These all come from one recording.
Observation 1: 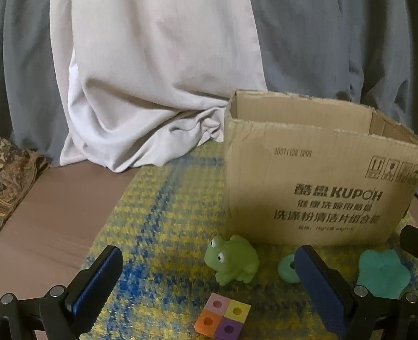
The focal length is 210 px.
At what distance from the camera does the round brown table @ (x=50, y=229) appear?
Its depth is about 280 mm.
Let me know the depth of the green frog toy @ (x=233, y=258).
I'd estimate 189 mm.
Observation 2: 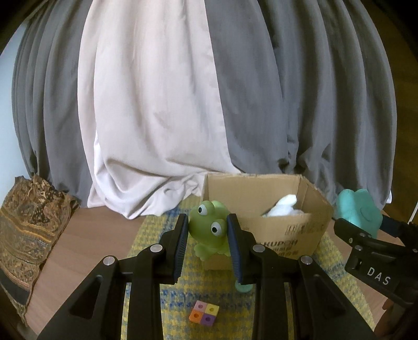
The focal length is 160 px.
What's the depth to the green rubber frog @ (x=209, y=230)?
It's about 116 mm away.
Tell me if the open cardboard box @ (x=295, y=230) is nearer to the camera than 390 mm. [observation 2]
Yes
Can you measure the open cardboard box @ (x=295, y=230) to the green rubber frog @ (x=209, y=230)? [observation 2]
Around 184 mm.
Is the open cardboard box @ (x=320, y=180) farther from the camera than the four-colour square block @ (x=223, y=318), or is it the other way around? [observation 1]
The open cardboard box lies farther out.
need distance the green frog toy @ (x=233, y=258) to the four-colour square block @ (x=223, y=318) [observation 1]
Estimated: 60 mm.
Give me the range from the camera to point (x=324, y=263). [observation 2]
The depth is 261 mm.
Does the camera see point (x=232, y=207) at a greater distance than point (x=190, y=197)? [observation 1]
No
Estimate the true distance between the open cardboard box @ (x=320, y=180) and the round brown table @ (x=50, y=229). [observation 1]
About 403 mm apart.
